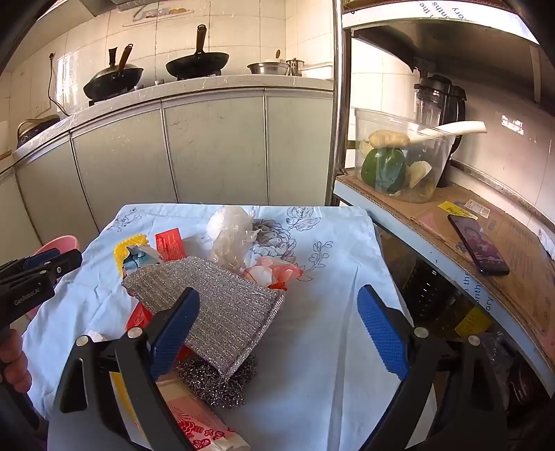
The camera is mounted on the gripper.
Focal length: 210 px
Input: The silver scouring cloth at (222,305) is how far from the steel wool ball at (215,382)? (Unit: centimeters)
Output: 6.7 centimeters
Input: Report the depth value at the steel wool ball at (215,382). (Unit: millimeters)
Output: 118 millimeters
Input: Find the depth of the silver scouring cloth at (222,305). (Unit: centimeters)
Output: 16.9 centimeters
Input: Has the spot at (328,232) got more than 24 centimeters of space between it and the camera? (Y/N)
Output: Y
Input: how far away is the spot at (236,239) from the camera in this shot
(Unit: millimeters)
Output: 225 millimeters
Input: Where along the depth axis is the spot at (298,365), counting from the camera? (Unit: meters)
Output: 0.168 meters
